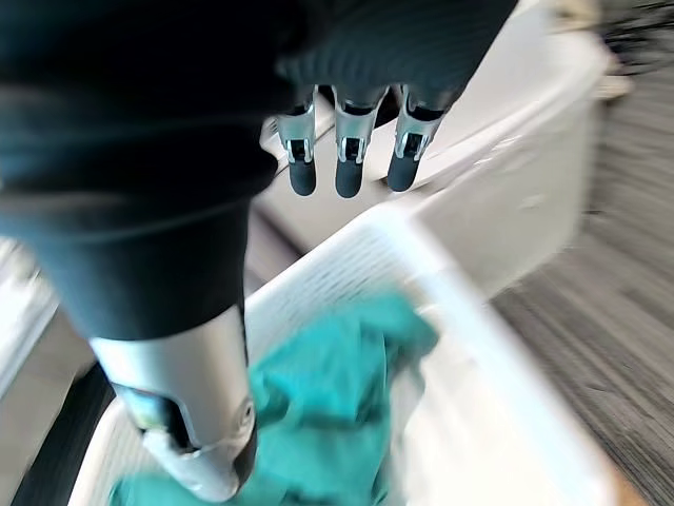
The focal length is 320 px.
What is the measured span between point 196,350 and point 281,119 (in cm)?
11.5

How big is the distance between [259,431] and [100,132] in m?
0.28

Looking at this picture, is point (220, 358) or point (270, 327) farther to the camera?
point (270, 327)

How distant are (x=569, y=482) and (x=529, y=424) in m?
0.04

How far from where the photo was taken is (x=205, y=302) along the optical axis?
0.07 metres

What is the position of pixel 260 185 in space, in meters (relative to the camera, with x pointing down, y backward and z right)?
(-0.015, -0.061, -0.013)

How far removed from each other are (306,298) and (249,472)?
10.07 inches

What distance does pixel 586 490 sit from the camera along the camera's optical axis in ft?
0.57

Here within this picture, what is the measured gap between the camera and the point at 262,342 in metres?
0.35

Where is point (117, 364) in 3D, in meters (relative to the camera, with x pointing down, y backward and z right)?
(0.020, -0.065, -0.043)

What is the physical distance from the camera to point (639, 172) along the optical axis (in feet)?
2.95

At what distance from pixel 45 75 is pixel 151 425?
68 millimetres

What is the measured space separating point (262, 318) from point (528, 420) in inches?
9.77

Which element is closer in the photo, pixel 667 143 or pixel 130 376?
pixel 130 376

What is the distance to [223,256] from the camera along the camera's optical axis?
0.06 metres

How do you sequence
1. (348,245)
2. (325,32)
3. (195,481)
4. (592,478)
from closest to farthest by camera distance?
(325,32)
(195,481)
(592,478)
(348,245)

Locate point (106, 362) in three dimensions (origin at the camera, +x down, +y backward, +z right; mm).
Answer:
(20, -66, -46)

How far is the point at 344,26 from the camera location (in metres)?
0.05

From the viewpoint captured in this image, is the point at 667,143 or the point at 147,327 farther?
the point at 667,143

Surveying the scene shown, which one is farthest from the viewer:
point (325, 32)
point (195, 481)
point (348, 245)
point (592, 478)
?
point (348, 245)

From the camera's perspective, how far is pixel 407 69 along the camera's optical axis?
0.215ft

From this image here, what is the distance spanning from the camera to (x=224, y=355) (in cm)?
7.2

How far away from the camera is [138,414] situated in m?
0.07
